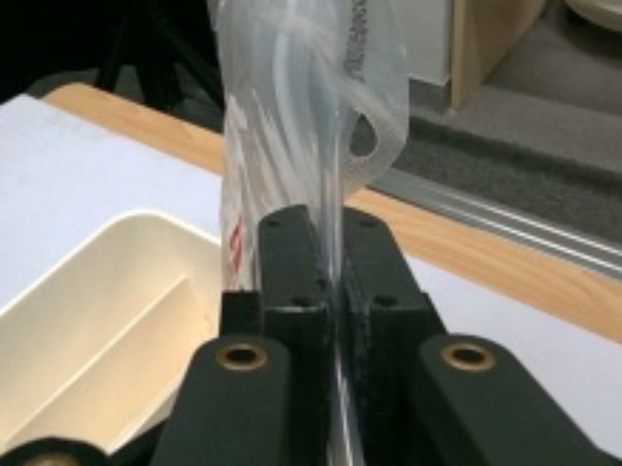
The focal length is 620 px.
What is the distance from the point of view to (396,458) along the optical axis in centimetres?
8.0

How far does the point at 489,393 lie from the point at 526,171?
1413 millimetres

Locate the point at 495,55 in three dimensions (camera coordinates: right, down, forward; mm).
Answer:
(485, -471, 1662)

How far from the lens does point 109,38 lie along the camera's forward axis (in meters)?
1.55

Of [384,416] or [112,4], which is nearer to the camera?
[384,416]

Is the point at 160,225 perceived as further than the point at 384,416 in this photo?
Yes

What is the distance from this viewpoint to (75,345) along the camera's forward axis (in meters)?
0.34

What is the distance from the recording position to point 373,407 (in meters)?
0.08

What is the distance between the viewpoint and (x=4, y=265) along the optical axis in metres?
0.45

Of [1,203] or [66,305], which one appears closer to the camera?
[66,305]

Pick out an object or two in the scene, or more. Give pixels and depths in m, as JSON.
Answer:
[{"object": "tub", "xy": [38, 339], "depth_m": 0.315}]

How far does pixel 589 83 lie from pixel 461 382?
5.610 ft

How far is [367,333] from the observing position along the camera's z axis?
0.08m

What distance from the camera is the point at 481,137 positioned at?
4.882 feet

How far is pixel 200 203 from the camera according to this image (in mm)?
479

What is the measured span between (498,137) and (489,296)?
1.17 meters

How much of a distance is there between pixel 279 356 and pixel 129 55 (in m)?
1.65

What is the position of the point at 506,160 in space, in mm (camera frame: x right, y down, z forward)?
(439, -164, 1427)
